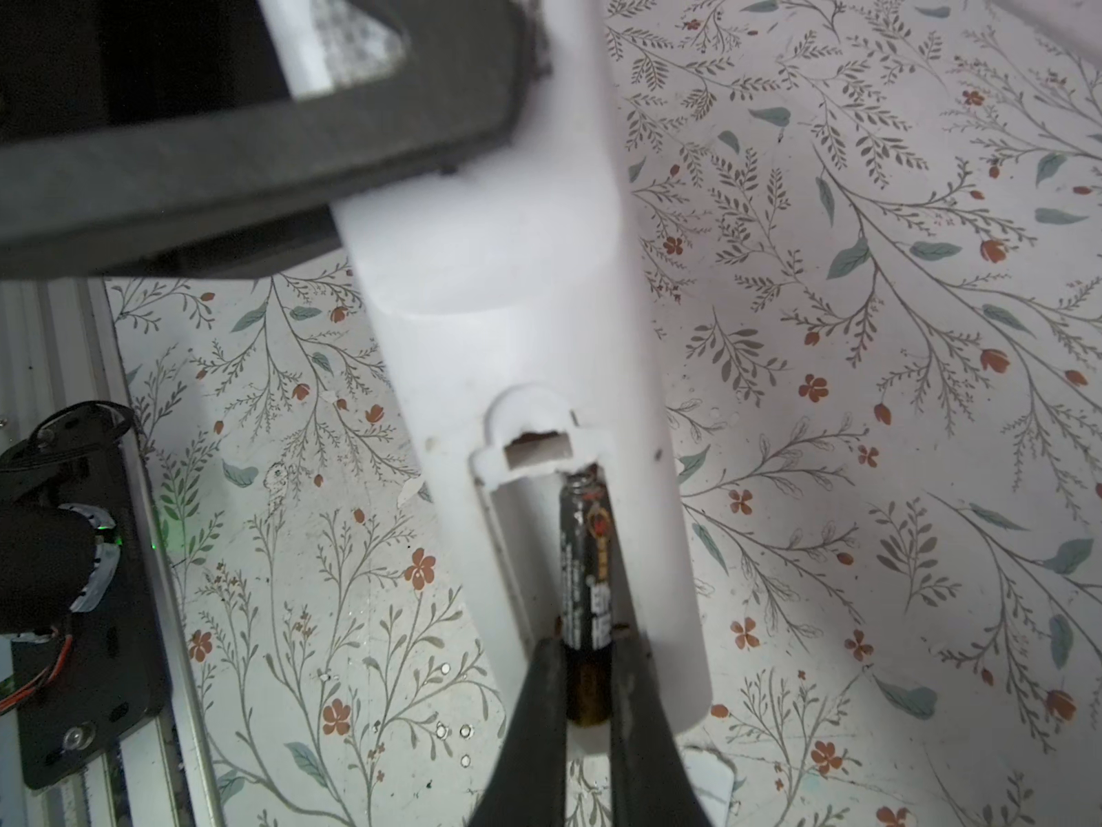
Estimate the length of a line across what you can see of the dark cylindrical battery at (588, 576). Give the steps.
Real size ≈ 4.7 cm
Opposite edges: (586, 469), (592, 724)
Size in the image = √((592 − 586)² + (724 − 469)²) = 255 px
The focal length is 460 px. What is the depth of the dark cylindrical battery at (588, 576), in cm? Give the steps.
Depth = focal length × real size ÷ size in the image = 460 × 4.7 ÷ 255 = 8.5 cm
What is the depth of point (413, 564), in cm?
26.3
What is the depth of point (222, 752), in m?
0.24
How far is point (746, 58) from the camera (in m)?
0.37
